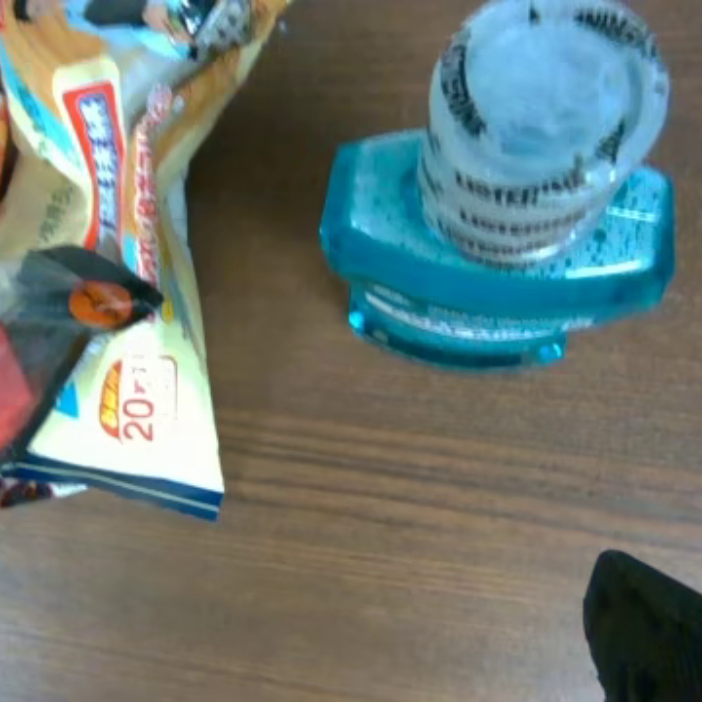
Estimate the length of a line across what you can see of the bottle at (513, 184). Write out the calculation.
True size ≈ 6.5 cm
Endpoints: (330, 184), (669, 184)
Size in pixels = 669 - 330 = 339 px
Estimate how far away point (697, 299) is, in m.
0.24
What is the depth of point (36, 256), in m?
0.23
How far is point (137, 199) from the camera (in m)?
0.21
